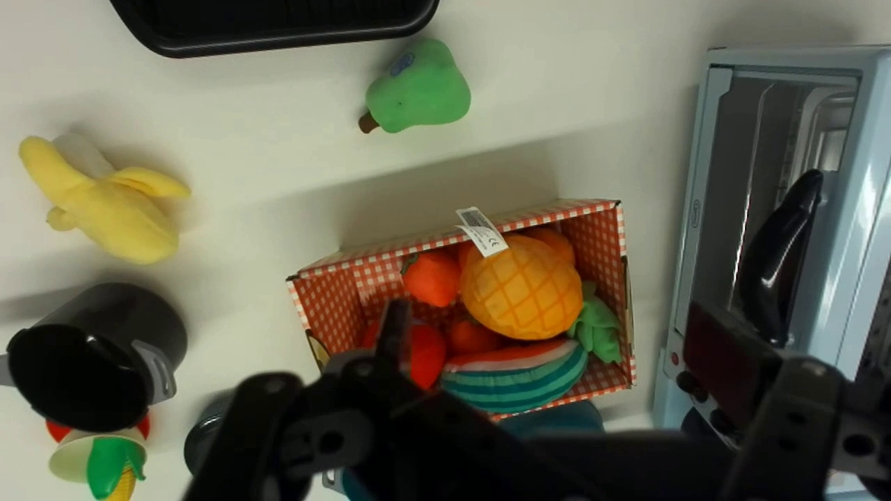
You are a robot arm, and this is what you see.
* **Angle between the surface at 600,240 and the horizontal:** 78°
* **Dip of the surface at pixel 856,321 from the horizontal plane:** 4°
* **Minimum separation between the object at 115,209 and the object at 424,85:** 16 cm
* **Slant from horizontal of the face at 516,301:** 12°
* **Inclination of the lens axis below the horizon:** 67°
